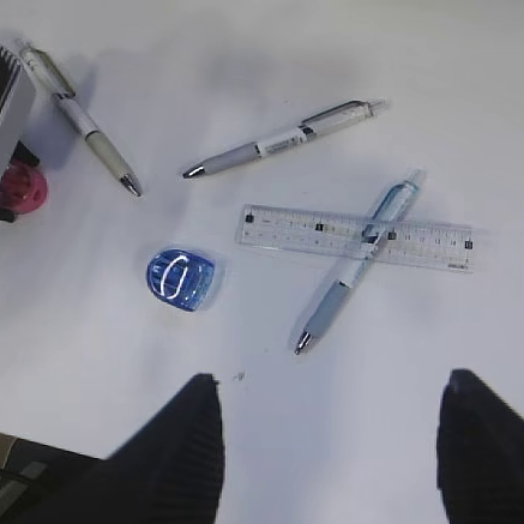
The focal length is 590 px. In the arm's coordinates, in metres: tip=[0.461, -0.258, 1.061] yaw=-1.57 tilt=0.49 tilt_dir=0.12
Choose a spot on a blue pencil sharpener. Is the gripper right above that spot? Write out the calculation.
Blue pencil sharpener: pixel (179, 275)
Where the gripper would land: (343, 327)
Offset right in the picture ≈ -0.106 m
Offset up in the picture ≈ 0.035 m
Picture right, in the arm's axes = (cos(yaw), sin(yaw)) = (cos(-1.57), sin(-1.57)) = (0.001, -1.000)
Picture up, in the arm's axes = (-sin(yaw), cos(yaw)) = (1.000, 0.001)
Move = offset right * picture right + offset up * picture up = -0.106 * (0.001, -1.000) + 0.035 * (1.000, 0.001) = (0.035, 0.106) m
Goal = tip + move = (0.461, -0.258) + (0.035, 0.106) = (0.496, -0.152) m
Length of the move = sqrt(0.035^2 + 0.106^2) = 0.112 m
Lined up (within 0.02 m)? 0.112 >= 0.02, so no
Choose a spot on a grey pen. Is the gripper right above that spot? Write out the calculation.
Grey pen: pixel (397, 200)
Where the gripper would land: (343, 327)
Offset right in the picture ≈ 0.037 m
Offset up in the picture ≈ 0.085 m
Picture right, in the arm's axes = (cos(yaw), sin(yaw)) = (cos(-1.57), sin(-1.57)) = (0.001, -1.000)
Picture up, in the arm's axes = (-sin(yaw), cos(yaw)) = (1.000, 0.001)
Move = offset right * picture right + offset up * picture up = 0.037 * (0.001, -1.000) + 0.085 * (1.000, 0.001) = (0.085, -0.037) m
Goal = tip + move = (0.461, -0.258) + (0.085, -0.037) = (0.546, -0.295) m
Length of the move = sqrt(0.085^2 + (-0.037)^2) = 0.093 m
Lined up (within 0.02 m)? 0.093 >= 0.02, so no
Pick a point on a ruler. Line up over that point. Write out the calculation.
Ruler: pixel (443, 246)
Where the gripper would land: (343, 327)
Offset right in the picture ≈ 0.067 m
Offset up in the picture ≈ 0.054 m
Picture right, in the arm's axes = (cos(yaw), sin(yaw)) = (cos(-1.57), sin(-1.57)) = (0.001, -1.000)
Picture up, in the arm's axes = (-sin(yaw), cos(yaw)) = (1.000, 0.001)
Move = offset right * picture right + offset up * picture up = 0.067 * (0.001, -1.000) + 0.054 * (1.000, 0.001) = (0.054, -0.067) m
Goal = tip + move = (0.461, -0.258) + (0.054, -0.067) = (0.515, -0.325) m
Length of the move = sqrt(0.054^2 + (-0.067)^2) = 0.086 m
Lined up already (within 0.02 m)? 0.086 >= 0.02, so no
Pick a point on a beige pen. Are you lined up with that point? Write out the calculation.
Beige pen: pixel (35, 59)
Where the gripper would land: (343, 327)
Offset right in the picture ≈ -0.217 m
Offset up in the picture ≈ 0.190 m
Picture right, in the arm's axes = (cos(yaw), sin(yaw)) = (cos(-1.57), sin(-1.57)) = (0.001, -1.000)
Picture up, in the arm's axes = (-sin(yaw), cos(yaw)) = (1.000, 0.001)
Move = offset right * picture right + offset up * picture up = -0.217 * (0.001, -1.000) + 0.190 * (1.000, 0.001) = (0.190, 0.217) m
Goal = tip + move = (0.461, -0.258) + (0.190, 0.217) = (0.651, -0.041) m
Length of the move = sqrt(0.190^2 + 0.217^2) = 0.288 m
Lined up (within 0.02 m)? 0.288 >= 0.02, so no
